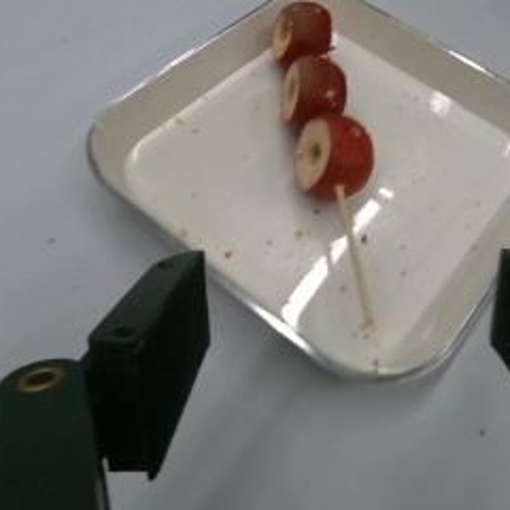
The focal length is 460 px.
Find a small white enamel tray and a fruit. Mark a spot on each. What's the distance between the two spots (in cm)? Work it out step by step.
Small white enamel tray: at (190, 141), depth ≈ 19.0 cm
Fruit: at (302, 26), depth ≈ 19.7 cm
Difference in the image plane ≈ 6.9 cm
Depth difference = 19.7 − 19.0 = 0.7 cm
Straight-line distance = √(difference in the image plane² + depth difference²) = √(6.9² + 0.7²) = 6.9 cm
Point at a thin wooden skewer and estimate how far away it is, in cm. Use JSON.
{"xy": [341, 188], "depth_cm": 16.4}
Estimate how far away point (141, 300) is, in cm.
7.8
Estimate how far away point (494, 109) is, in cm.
20.6
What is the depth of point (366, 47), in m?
0.226
